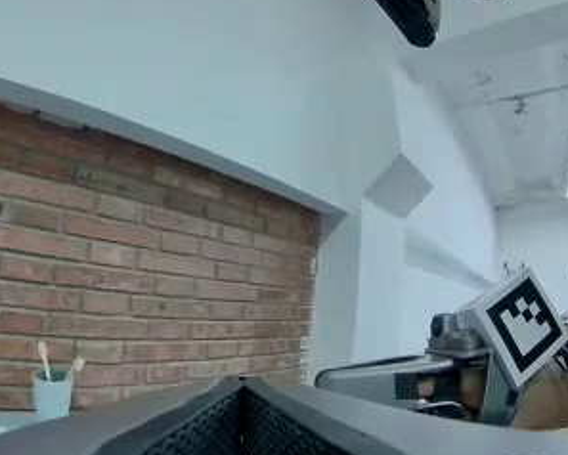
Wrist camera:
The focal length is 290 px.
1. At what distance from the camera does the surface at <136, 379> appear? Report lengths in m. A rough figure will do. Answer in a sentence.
The estimated depth of the surface at <136, 379> from the camera is 0.62 m.
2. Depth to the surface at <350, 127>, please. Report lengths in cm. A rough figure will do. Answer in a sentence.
Looking through the camera, the surface at <350, 127> is about 117 cm away.
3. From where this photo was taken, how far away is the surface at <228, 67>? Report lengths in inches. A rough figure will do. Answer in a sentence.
The camera sees the surface at <228, 67> at a depth of 30 in.
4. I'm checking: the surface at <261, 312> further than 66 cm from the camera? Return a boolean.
true
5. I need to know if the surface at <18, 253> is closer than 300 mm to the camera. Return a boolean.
false
